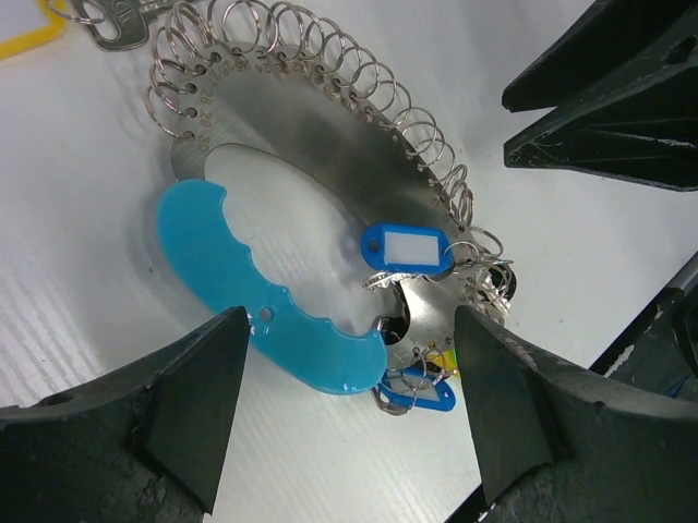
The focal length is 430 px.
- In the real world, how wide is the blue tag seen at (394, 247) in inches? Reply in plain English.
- Edge to edge, the blue tag seen at (394, 247) spans 0.9 inches.
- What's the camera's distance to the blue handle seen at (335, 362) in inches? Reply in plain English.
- The camera is separated from the blue handle seen at (335, 362) by 6.9 inches.
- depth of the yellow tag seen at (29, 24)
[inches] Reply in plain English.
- The distance from the camera to the yellow tag seen at (29, 24) is 5.6 inches.
